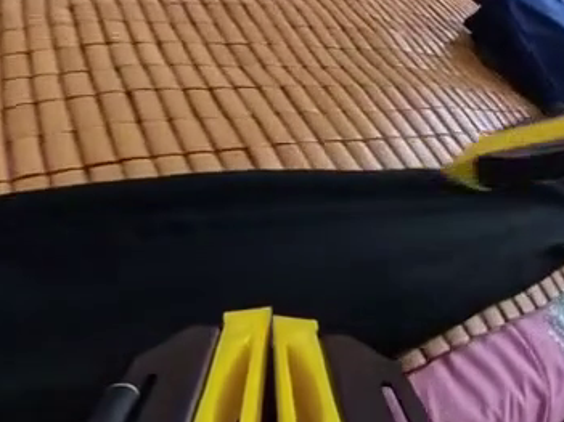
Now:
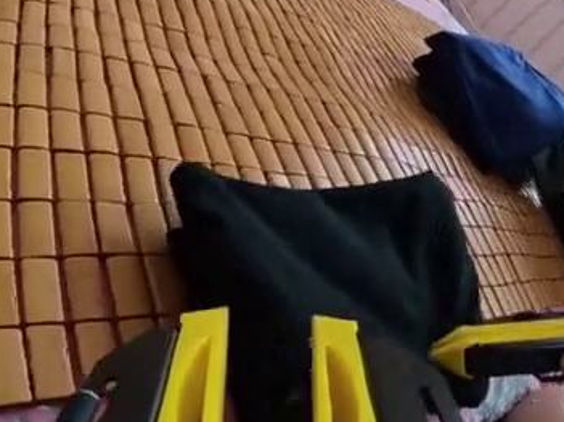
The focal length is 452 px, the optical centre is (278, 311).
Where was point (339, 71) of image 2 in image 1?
[399, 47]
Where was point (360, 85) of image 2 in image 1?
[422, 58]
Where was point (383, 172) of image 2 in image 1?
[467, 143]
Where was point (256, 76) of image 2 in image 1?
[327, 74]
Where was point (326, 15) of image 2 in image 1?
out of view
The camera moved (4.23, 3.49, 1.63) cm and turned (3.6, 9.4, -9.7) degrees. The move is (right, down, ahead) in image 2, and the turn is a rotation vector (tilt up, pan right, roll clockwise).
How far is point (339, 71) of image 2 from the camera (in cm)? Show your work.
Match in image 1: (399, 47)
Lens distortion: too large to triangulate
Depth ≈ 57.3 cm
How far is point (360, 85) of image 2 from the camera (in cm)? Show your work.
Match in image 1: (422, 58)
Lens distortion: too large to triangulate
Depth ≈ 58.3 cm
